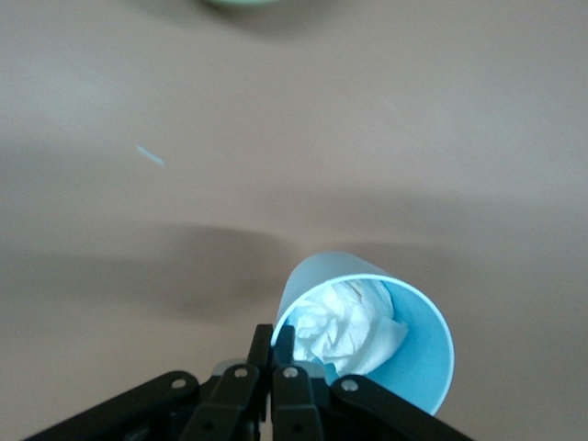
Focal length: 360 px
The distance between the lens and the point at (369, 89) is 11 inches.
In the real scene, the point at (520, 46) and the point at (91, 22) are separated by 12 inches, point to point.
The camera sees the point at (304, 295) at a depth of 6 inches.
